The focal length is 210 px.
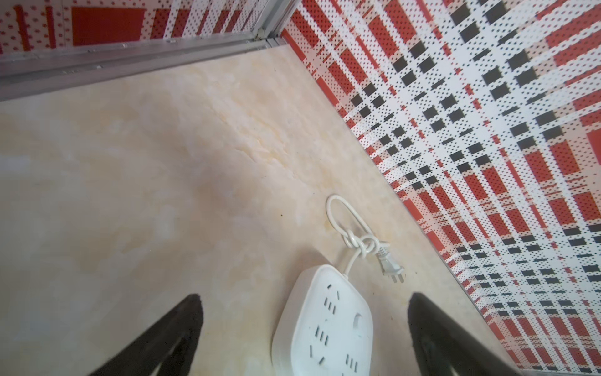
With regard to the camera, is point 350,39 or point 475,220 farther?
point 475,220

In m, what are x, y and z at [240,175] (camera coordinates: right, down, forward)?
(-0.069, -0.010, 0.225)

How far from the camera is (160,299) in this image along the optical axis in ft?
0.471

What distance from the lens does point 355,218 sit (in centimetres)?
34.2

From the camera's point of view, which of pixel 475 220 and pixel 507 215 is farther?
pixel 475 220

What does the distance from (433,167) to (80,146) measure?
22.36 inches

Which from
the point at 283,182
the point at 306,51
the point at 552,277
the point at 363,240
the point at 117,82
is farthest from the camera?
the point at 552,277

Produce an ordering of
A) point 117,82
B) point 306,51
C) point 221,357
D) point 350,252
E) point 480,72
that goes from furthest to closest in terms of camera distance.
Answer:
1. point 306,51
2. point 480,72
3. point 350,252
4. point 117,82
5. point 221,357

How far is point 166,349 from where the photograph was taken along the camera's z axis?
2.83 inches

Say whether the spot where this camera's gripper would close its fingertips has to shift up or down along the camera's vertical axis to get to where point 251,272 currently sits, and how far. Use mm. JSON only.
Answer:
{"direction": "down", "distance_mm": 24}

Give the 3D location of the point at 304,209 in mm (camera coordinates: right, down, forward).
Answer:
(-1, 29, 271)

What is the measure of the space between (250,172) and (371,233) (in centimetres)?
21.7

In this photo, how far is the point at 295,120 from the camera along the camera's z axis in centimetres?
33.4

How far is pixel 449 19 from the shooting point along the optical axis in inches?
13.48

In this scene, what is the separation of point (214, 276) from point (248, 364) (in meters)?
0.069

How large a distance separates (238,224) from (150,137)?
103mm

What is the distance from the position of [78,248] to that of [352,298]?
0.230 meters

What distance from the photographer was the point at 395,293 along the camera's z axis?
1.104 ft

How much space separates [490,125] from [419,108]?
128 mm

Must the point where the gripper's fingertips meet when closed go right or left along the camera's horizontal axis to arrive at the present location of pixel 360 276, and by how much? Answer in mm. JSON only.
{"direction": "right", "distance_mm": 78}

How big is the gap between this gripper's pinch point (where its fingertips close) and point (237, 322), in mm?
108

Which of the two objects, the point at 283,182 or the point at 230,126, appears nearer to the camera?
the point at 230,126

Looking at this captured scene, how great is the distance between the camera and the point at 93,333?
11.8cm

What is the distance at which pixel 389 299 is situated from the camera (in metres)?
0.321

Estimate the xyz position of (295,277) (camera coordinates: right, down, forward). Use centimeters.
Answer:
(-1.0, 9.2, 22.6)

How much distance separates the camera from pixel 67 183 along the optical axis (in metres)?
0.135

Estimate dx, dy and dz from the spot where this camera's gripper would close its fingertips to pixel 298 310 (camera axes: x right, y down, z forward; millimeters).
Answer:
(-6, 53, 93)
